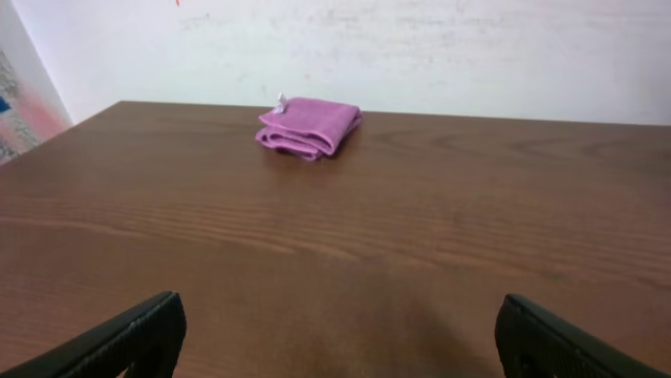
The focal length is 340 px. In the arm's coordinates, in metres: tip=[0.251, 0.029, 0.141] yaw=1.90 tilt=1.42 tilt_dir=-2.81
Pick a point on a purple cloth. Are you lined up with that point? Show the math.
Purple cloth: pixel (306, 130)
Going straight down, the gripper lands: below the picture
Offset right in the picture ≈ -0.043 m
Offset up in the picture ≈ 0.356 m
Picture right, in the arm's axes = (cos(yaw), sin(yaw)) = (cos(1.90), sin(1.90)) = (-0.323, 0.946)
Picture up, in the arm's axes = (-sin(yaw), cos(yaw)) = (-0.946, -0.323)
Move = offset right × picture right + offset up × picture up = -0.043 × (-0.323, 0.946) + 0.356 × (-0.946, -0.323) = (-0.323, -0.156) m
Goal = tip + move = (0.251, 0.029) + (-0.323, -0.156) = (-0.072, -0.127) m
Distance to move = √((-0.323)² + (-0.156)²) = 0.359 m
Lined up (within 0.02 m)? 0.359 ≥ 0.02, so no
